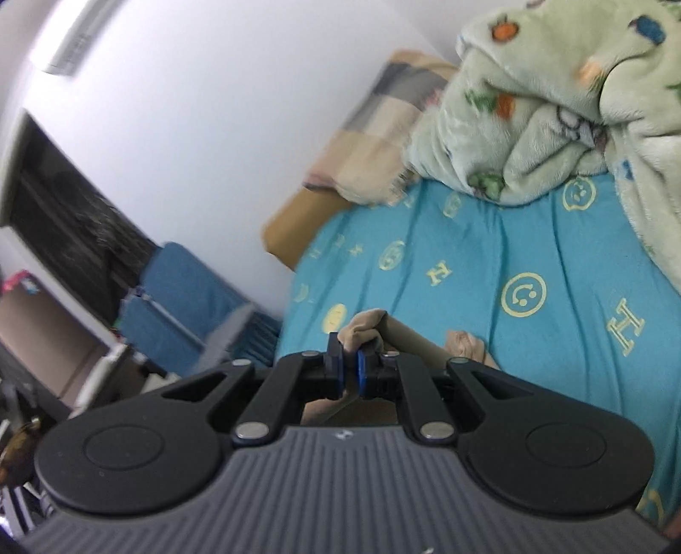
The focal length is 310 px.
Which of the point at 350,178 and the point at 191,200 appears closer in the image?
the point at 350,178

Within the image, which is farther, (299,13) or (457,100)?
(299,13)

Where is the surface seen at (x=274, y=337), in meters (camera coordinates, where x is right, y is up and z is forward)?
(-0.325, -0.350, 1.407)

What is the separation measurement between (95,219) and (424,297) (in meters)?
1.812

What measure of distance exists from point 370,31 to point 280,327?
4.623 feet

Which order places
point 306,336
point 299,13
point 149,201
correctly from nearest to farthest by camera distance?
point 306,336
point 299,13
point 149,201

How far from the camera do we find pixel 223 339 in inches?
49.01

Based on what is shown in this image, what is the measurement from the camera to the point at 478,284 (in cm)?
44.0

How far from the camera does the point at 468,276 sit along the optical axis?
0.468 metres

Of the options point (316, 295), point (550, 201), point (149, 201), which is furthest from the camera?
point (149, 201)

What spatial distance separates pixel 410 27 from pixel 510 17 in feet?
3.078

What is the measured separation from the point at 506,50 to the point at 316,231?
96.7 centimetres

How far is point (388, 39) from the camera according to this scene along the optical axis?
3.394 feet

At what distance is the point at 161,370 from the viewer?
84.5cm

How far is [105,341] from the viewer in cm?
164.0

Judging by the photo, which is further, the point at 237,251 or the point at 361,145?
the point at 237,251

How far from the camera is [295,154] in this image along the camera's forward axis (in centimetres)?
122.4

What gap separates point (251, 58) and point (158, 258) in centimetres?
101.4

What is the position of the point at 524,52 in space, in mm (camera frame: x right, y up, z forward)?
(227, 265, 287)

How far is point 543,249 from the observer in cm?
37.8

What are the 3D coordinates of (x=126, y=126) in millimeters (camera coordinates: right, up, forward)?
(-1010, 624, 1106)

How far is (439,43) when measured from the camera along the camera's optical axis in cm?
99.1

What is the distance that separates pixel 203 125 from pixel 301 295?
0.842m
